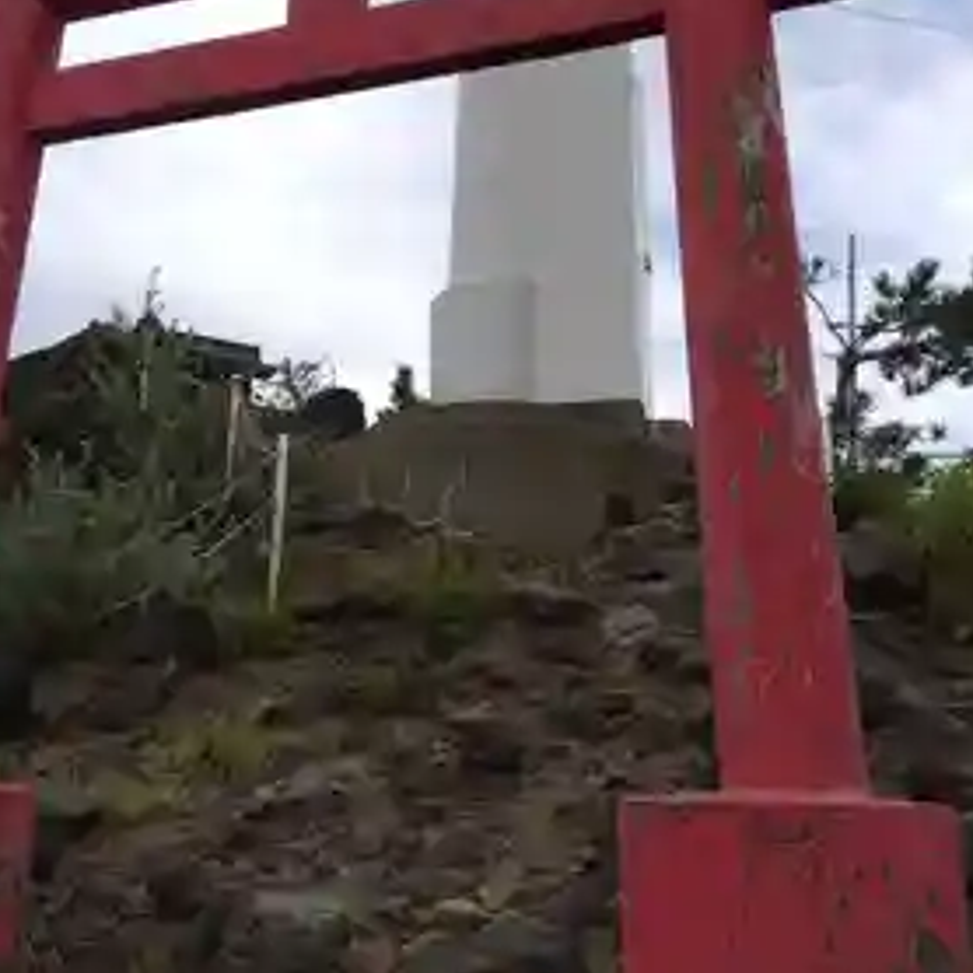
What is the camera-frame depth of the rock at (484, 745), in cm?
457.0
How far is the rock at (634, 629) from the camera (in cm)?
525.8
